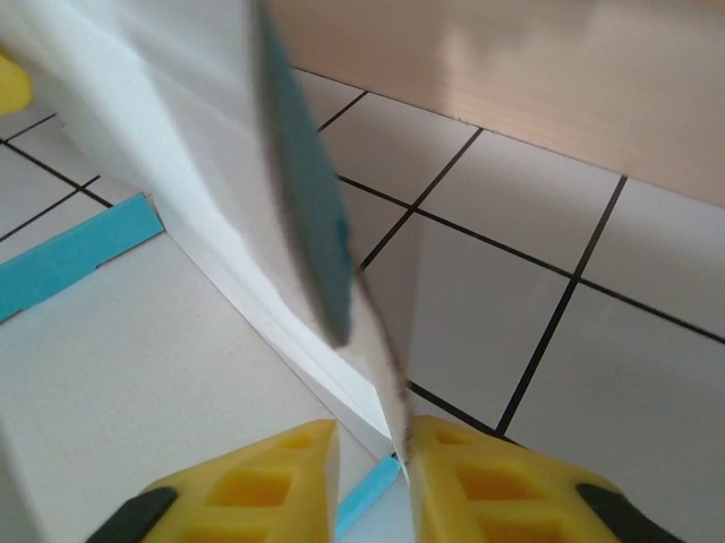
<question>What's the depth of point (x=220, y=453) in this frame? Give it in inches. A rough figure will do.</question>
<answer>7 in</answer>
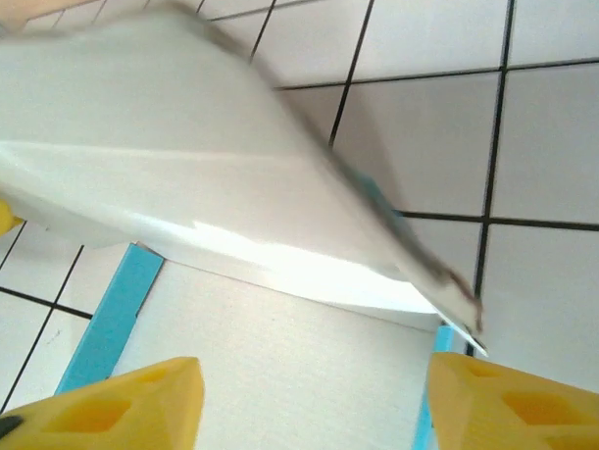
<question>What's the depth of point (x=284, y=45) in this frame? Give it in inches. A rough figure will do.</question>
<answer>13 in</answer>
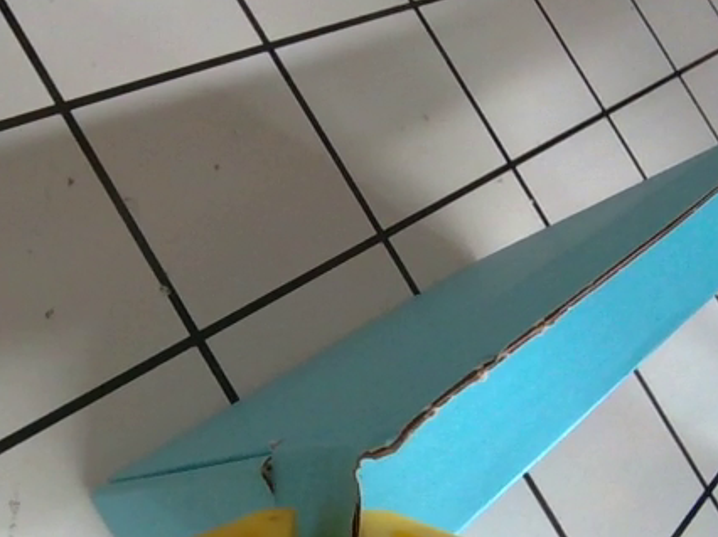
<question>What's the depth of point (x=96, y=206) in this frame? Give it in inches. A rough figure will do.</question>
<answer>9 in</answer>
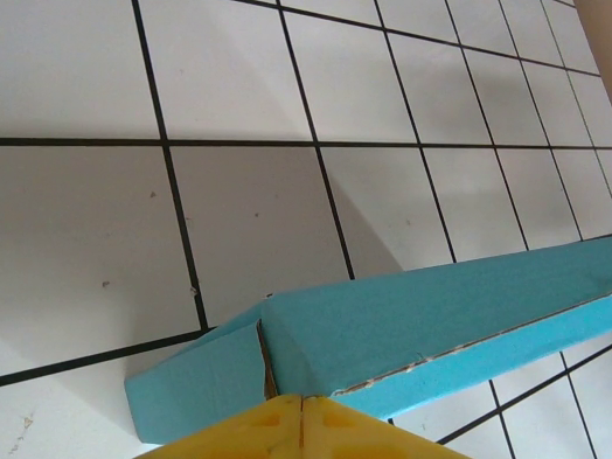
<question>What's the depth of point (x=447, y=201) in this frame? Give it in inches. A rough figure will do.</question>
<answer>14 in</answer>
